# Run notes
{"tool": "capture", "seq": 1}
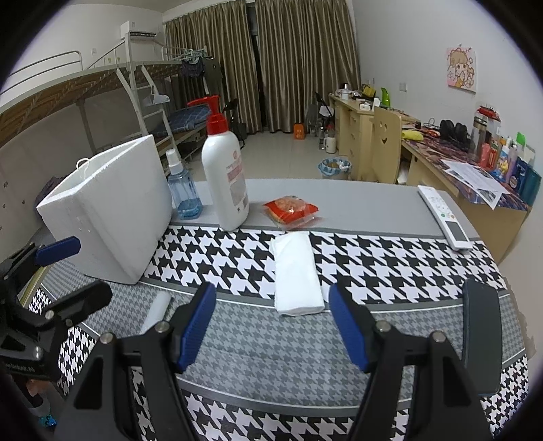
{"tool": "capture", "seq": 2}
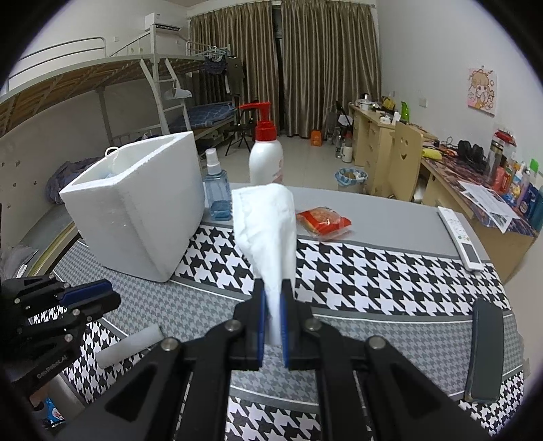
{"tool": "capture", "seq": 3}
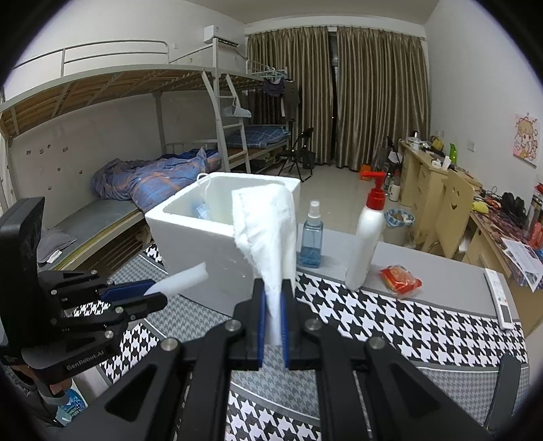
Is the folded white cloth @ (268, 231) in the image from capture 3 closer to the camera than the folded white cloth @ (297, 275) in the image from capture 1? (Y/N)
Y
